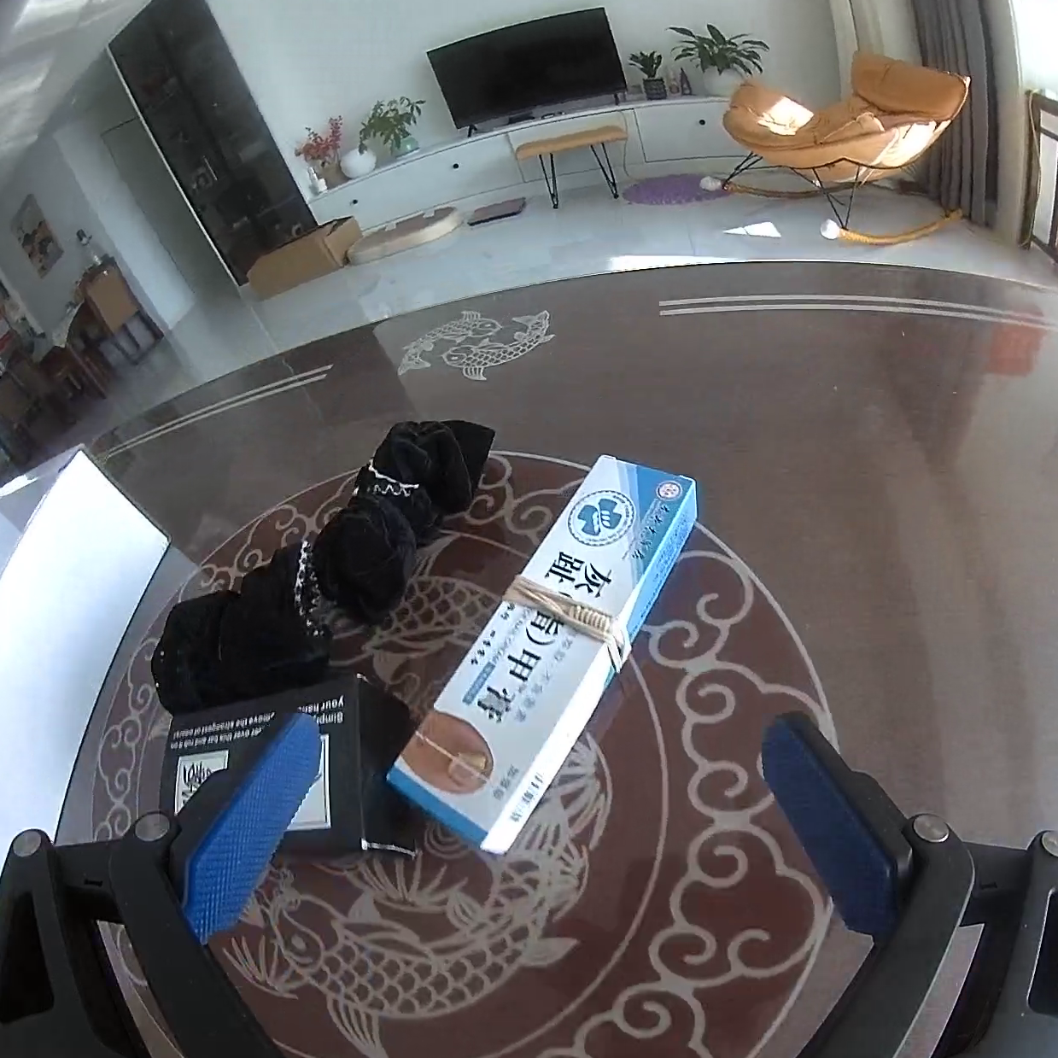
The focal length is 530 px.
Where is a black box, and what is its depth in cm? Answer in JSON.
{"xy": [362, 773], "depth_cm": 14.0}
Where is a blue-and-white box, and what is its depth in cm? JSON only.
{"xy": [556, 651], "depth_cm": 15.7}
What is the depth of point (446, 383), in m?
0.303
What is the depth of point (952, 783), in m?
0.114
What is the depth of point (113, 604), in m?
0.259
